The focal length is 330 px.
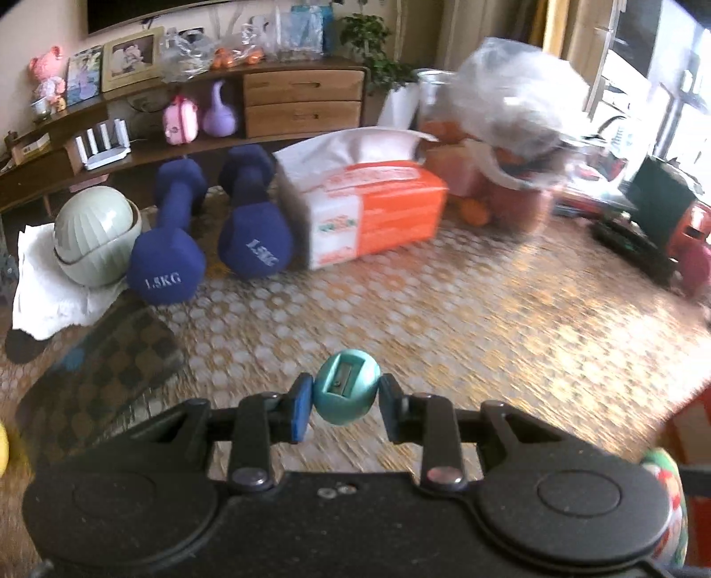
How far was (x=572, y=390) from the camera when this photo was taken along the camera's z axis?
0.222 metres

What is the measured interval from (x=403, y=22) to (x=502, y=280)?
5.008ft

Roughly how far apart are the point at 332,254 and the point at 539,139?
22.3cm

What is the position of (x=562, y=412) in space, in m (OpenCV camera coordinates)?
(0.166, 0.085, 0.208)

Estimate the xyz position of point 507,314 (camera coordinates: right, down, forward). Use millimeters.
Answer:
(140, 10, 270)

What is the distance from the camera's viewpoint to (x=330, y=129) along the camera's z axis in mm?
1335

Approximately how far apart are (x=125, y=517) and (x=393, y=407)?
8.4cm

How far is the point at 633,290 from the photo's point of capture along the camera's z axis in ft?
1.047

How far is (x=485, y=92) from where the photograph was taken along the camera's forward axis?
23.3 cm

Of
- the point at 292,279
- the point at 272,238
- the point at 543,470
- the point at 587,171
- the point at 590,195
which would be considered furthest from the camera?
the point at 587,171

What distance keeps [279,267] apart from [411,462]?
177 millimetres

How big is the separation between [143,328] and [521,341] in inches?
11.59

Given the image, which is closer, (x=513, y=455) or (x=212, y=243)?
(x=513, y=455)

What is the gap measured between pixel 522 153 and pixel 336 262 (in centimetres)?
22.2

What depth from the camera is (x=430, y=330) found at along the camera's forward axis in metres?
0.253

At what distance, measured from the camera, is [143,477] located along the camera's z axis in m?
0.052

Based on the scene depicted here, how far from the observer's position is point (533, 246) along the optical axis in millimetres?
344

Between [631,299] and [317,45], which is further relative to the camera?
[317,45]

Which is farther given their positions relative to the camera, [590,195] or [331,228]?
[590,195]

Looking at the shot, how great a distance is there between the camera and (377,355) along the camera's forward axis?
0.234 m

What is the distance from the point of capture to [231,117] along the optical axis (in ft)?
3.895

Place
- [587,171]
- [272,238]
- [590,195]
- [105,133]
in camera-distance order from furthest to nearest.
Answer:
[105,133], [587,171], [590,195], [272,238]

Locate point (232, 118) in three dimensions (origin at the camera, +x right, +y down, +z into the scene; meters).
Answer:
(-0.497, -0.787, 1.189)
